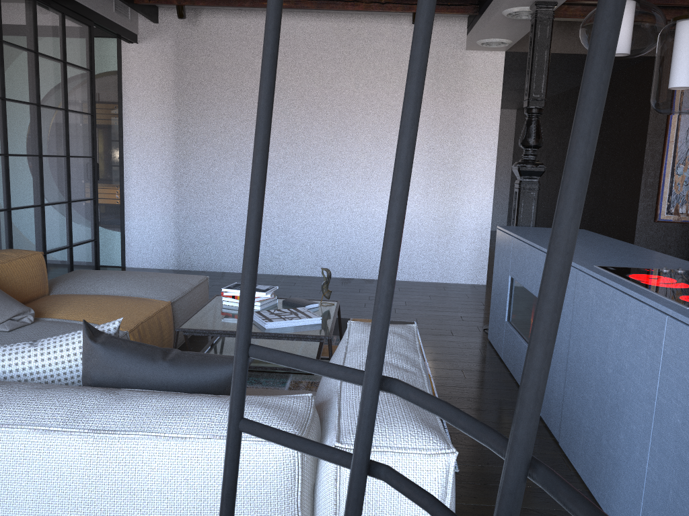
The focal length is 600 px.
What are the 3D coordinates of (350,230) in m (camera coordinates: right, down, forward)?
(0.07, -0.34, 6.40)

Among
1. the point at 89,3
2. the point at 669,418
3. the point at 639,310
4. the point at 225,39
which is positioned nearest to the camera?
the point at 669,418

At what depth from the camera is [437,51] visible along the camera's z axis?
6.07 meters

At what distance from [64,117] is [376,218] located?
10.2 ft

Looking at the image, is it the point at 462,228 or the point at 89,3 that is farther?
the point at 462,228

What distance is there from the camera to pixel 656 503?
1.80 m

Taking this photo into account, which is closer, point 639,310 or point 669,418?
point 669,418

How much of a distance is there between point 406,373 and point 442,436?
1.25 ft

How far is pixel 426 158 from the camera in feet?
20.5

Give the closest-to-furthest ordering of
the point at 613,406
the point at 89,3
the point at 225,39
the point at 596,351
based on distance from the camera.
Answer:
1. the point at 613,406
2. the point at 596,351
3. the point at 89,3
4. the point at 225,39

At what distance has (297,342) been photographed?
3437 mm

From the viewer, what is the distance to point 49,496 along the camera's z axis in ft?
4.20

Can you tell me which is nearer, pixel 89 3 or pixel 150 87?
pixel 89 3

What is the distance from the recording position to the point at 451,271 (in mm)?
6427

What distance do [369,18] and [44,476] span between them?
566 centimetres

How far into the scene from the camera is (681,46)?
2081 millimetres

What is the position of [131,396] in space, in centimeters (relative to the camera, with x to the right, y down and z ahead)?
(-51, 32, 143)

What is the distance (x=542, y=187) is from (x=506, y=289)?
254 inches

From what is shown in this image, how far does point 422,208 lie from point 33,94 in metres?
3.73

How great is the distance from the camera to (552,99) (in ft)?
30.9

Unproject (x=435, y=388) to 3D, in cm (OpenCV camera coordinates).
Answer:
(51, 71, 335)

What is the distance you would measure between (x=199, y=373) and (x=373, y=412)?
1279 mm

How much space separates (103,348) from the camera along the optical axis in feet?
5.14
